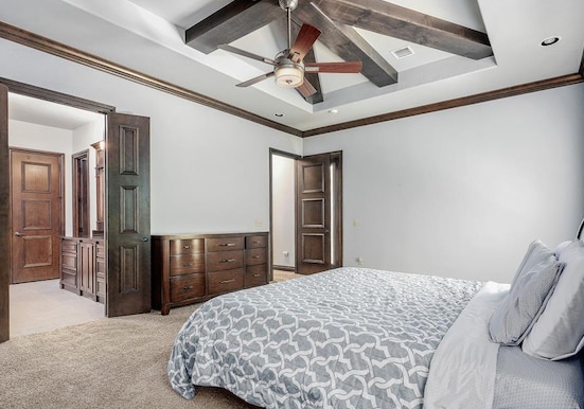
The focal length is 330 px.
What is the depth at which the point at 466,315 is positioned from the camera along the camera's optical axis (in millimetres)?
1593

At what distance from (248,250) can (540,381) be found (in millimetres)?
3880

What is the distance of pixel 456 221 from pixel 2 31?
5312mm

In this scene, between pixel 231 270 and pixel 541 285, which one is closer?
pixel 541 285

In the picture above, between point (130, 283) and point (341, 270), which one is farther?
point (130, 283)

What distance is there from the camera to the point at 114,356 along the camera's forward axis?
2.56 metres

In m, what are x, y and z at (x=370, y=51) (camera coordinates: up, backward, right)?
(1.74, -3.76, 0.90)

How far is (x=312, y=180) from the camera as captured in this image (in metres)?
6.08

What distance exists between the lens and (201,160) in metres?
4.64

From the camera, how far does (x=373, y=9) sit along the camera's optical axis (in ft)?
9.50

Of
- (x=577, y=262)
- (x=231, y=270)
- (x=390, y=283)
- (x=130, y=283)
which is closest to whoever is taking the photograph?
(x=577, y=262)

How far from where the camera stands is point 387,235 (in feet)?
16.7

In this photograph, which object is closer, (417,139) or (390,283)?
(390,283)

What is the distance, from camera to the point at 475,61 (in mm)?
3679

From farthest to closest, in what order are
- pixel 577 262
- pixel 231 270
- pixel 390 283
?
1. pixel 231 270
2. pixel 390 283
3. pixel 577 262

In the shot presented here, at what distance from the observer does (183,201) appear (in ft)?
14.4

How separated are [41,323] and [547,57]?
19.4 ft

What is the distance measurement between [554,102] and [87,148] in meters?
6.88

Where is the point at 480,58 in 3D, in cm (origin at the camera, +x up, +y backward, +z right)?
(162, -363, 212)

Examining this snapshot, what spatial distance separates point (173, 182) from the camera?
4.29 m

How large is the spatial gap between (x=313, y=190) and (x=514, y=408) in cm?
510

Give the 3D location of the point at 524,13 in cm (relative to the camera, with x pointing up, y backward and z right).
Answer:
(156, -266, 190)

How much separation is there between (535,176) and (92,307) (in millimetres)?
5689
